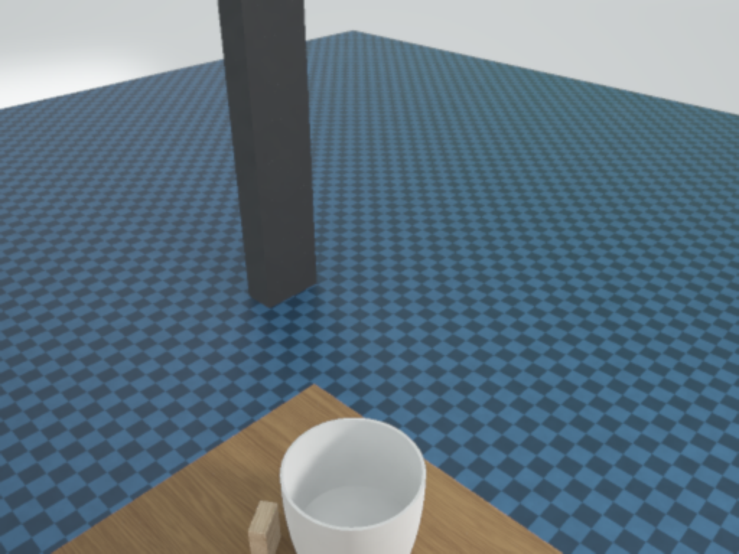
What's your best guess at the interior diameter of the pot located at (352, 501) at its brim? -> 153 millimeters
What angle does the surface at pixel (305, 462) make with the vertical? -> 3°
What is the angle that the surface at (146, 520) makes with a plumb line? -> 90°
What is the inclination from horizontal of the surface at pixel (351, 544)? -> 89°
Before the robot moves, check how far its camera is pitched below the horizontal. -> 32°
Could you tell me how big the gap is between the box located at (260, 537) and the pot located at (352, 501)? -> 9 millimeters
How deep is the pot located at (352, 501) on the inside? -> 105 millimeters
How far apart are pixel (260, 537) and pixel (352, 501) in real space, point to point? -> 140 millimeters
